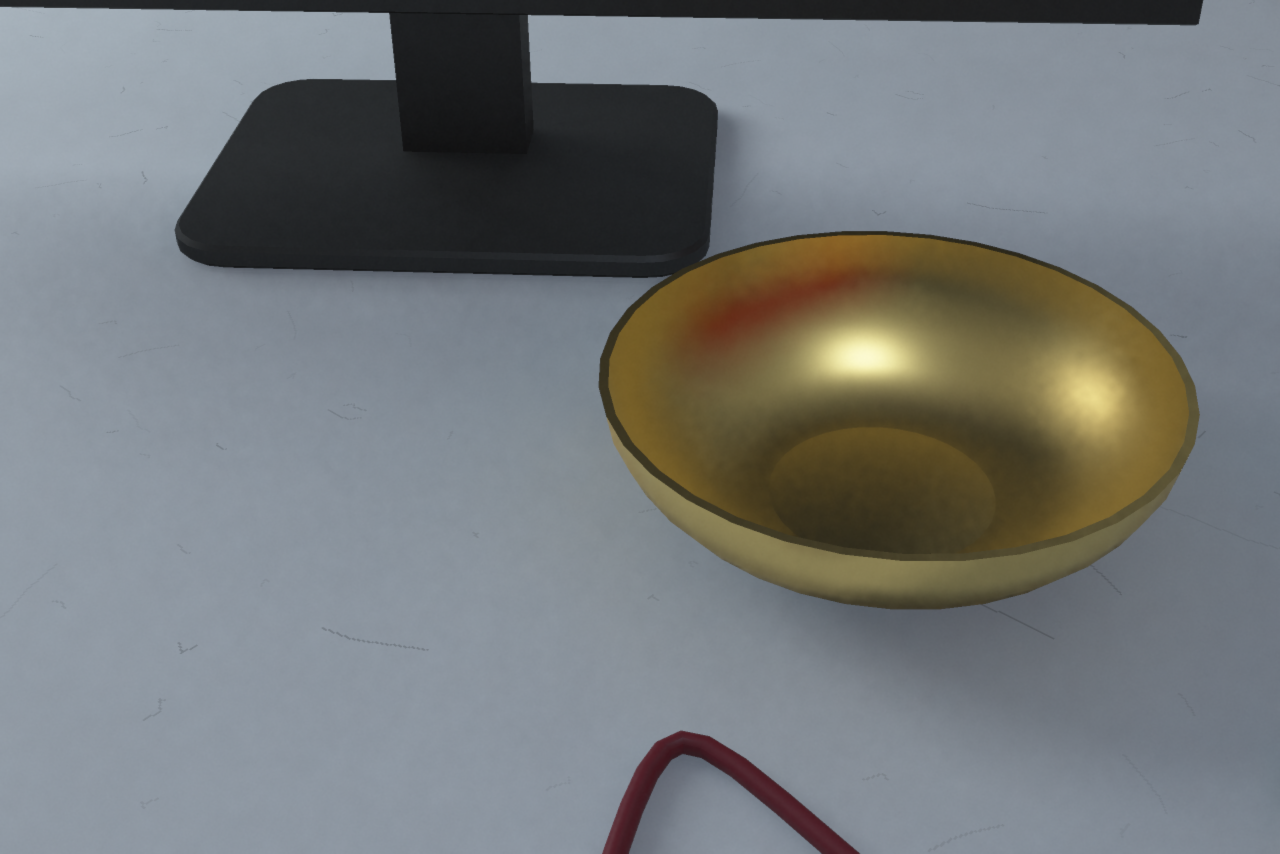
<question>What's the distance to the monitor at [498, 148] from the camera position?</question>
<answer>Approximately 71.7 centimetres.</answer>
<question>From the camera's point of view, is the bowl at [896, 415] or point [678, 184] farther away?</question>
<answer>Point [678, 184], it's more distant.</answer>
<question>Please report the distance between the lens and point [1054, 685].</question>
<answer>Roughly 45.9 centimetres.</answer>
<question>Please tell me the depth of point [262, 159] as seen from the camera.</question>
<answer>It's 71.6 centimetres away.</answer>
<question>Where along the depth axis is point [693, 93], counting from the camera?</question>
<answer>76.9 centimetres from the camera.</answer>
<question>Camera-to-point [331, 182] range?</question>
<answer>It's 69.7 centimetres away.</answer>
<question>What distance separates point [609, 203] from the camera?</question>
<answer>Approximately 67.8 centimetres.</answer>
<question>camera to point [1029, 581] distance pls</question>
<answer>Looks like 44.1 centimetres.</answer>
